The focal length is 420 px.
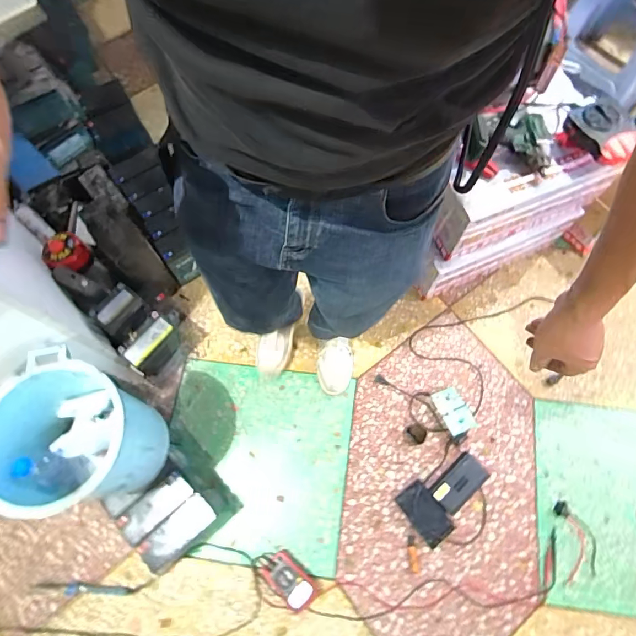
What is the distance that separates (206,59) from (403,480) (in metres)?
1.11

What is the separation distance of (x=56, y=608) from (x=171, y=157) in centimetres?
121.4

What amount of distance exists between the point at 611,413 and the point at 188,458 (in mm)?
1196

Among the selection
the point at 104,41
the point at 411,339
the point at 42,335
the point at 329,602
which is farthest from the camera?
the point at 104,41

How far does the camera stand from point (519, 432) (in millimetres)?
1173

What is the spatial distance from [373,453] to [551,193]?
0.80 metres

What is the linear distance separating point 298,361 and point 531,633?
898 millimetres

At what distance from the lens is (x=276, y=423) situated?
120.2 centimetres

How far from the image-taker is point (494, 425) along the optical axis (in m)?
1.19

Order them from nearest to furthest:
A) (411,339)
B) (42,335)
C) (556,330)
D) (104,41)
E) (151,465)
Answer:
(556,330) < (42,335) < (151,465) < (411,339) < (104,41)

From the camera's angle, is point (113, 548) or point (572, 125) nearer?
point (572, 125)

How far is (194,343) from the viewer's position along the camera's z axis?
1282 millimetres

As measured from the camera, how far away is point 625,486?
113.0cm

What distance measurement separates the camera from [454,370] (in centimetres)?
124.2

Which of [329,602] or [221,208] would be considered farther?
[329,602]

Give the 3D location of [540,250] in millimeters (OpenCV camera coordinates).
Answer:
(726, -220, 1373)

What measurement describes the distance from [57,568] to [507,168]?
1510 mm

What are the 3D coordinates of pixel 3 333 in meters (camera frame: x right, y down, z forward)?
(-0.576, 0.028, 0.771)

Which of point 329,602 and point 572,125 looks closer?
point 572,125

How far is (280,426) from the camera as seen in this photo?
1202mm

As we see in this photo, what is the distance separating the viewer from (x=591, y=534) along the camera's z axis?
1085 millimetres

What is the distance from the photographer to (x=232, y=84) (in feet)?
0.89

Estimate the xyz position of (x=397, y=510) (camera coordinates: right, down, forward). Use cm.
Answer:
(21.1, 51.0, 112.0)
